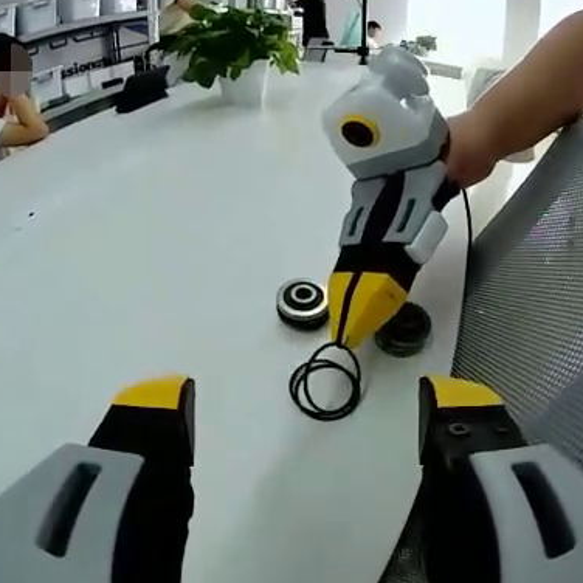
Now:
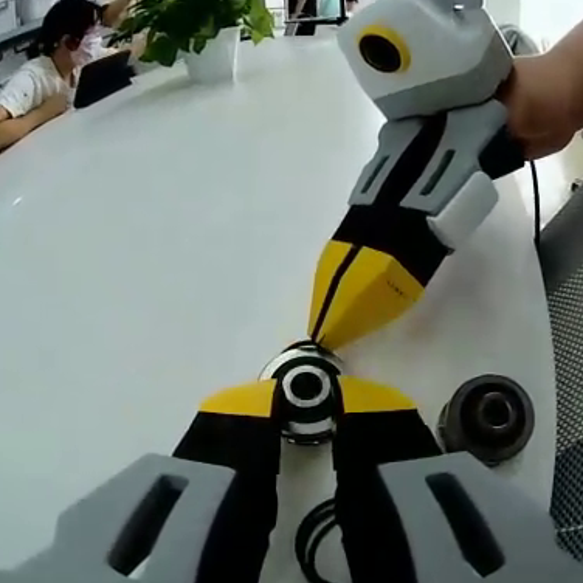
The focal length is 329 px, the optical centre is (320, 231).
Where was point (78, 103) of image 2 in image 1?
[120, 109]
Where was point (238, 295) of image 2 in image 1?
[267, 256]
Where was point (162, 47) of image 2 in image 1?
[202, 70]
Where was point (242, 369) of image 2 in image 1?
[267, 293]
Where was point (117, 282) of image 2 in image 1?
[184, 246]
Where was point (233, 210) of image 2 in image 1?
[264, 208]
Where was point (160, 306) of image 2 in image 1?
[216, 260]
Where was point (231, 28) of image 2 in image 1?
[263, 60]
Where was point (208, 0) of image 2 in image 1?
[245, 35]
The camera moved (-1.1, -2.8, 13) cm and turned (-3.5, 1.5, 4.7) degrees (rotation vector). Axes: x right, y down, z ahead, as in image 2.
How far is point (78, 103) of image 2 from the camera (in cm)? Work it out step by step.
Same point in image 1: (120, 109)
Lens distortion: too large to triangulate
Depth by eye ≈ 70.7 cm
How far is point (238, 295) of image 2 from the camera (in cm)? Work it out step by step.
Same point in image 1: (267, 256)
Lens distortion: small
Without the rotation = (267, 256) rotated by (3.5, -1.5, -4.7) degrees = (260, 241)
Parallax in y = 241 - 295 = -54 px
Pixels from centre = 241 - 231 = 10 px
Depth = (focal length × move down - pixels from centre × move ahead) / parallax = (329 × (-2.8) - 10 × 13) / (-54) = (-921.2 - 130) / (-54) = -1051.2 / (-54) = 19.5 cm
